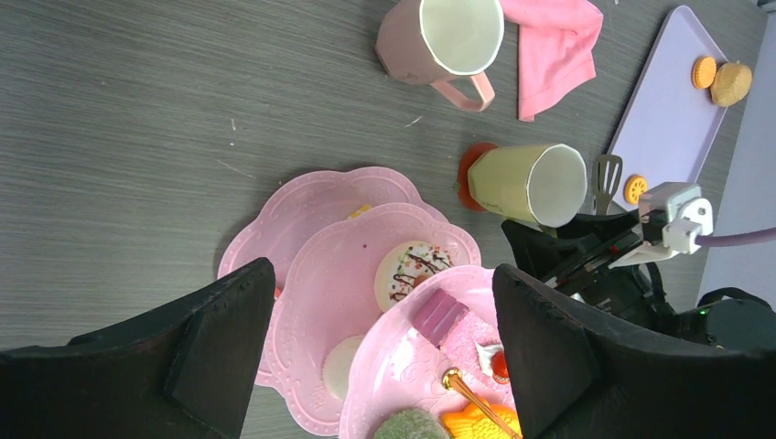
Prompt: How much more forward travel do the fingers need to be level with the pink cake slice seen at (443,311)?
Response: 1.7cm

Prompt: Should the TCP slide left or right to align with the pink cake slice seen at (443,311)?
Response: right

